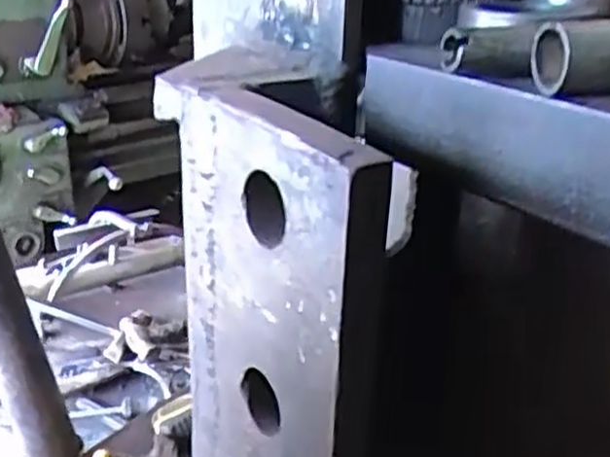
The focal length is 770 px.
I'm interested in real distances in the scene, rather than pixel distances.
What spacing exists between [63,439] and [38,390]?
0.191ft

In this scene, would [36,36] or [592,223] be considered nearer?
[592,223]

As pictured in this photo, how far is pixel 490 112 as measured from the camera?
1.038 feet

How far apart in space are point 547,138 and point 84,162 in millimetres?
2156

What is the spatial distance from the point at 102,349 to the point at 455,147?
0.664 meters

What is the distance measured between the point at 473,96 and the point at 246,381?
0.532 feet

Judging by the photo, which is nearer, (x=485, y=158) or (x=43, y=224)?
(x=485, y=158)

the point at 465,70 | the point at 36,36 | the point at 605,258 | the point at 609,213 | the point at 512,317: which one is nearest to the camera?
the point at 609,213

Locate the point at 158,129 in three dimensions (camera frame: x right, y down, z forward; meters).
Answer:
(-0.427, -0.287, 2.205)

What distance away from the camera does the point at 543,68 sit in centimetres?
30.4

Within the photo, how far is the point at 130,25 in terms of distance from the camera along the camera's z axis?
7.810ft

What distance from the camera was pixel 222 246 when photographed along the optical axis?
34.7 cm

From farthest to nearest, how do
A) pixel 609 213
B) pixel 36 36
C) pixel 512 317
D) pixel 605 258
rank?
pixel 36 36 > pixel 512 317 > pixel 605 258 > pixel 609 213

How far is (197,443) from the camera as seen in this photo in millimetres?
421

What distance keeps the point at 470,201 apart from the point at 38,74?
1847 millimetres

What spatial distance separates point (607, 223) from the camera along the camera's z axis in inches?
11.18

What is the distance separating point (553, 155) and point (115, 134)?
83.50 inches

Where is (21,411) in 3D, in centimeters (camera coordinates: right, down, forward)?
(-24.5, 15.9, 64.9)

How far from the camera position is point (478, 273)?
567mm

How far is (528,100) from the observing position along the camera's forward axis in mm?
299

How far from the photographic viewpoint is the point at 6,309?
62.5cm

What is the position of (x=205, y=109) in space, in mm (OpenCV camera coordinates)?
(-44, -52, 335)

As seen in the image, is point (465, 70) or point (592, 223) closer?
point (592, 223)
